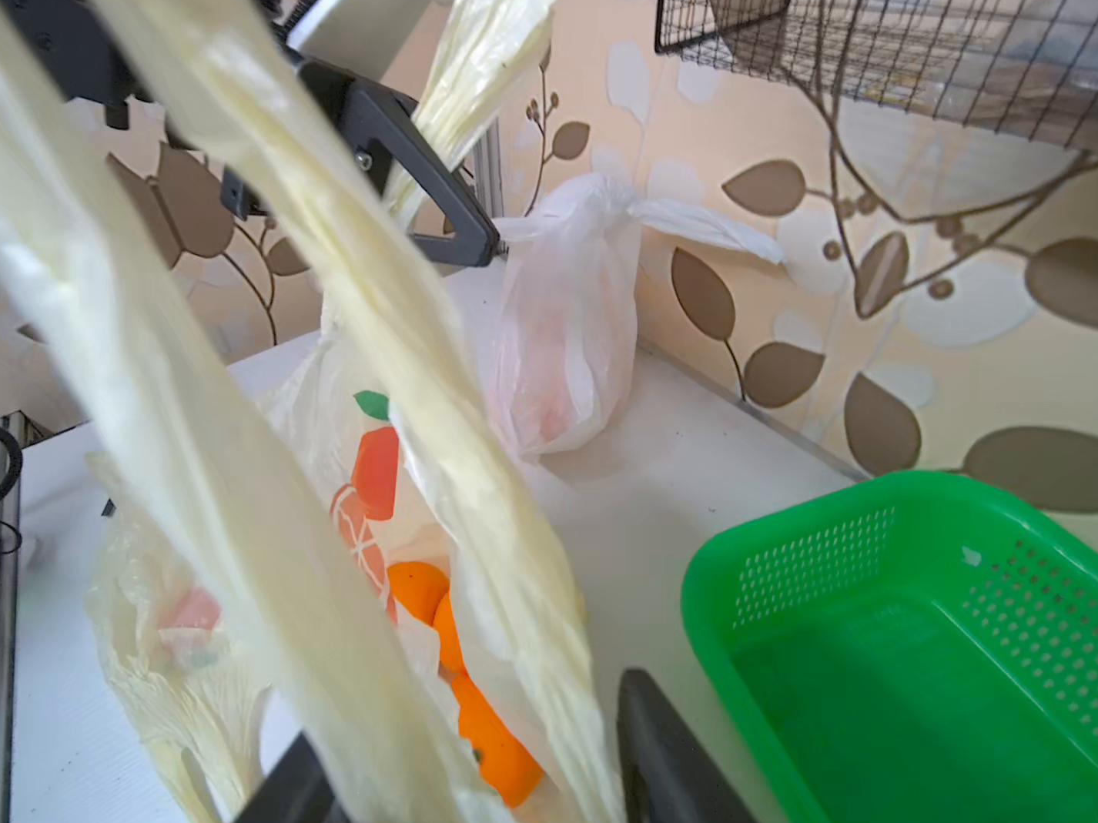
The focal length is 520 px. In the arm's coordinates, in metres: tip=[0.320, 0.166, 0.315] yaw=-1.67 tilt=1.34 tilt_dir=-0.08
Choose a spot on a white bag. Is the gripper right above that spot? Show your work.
White bag: pixel (562, 334)
Where the gripper would land: below the picture
Error right in the picture ≈ 0.054 m
Error up in the picture ≈ 0.376 m
Picture right, in the arm's axes = (cos(yaw), sin(yaw)) = (cos(-1.67), sin(-1.67)) = (-0.099, -0.995)
Picture up, in the arm's axes = (-sin(yaw), cos(yaw)) = (0.995, -0.099)
Move = error right * picture right + error up * picture up = 0.054 * (-0.099, -0.995) + 0.376 * (0.995, -0.099) = (0.369, -0.091) m
Target = tip + move = (0.320, 0.166) + (0.369, -0.091) = (0.689, 0.075) m
Length of the move = sqrt(0.369^2 + (-0.091)^2) = 0.380 m
Lined up (within 0.02 m)? 0.380 >= 0.02, so no
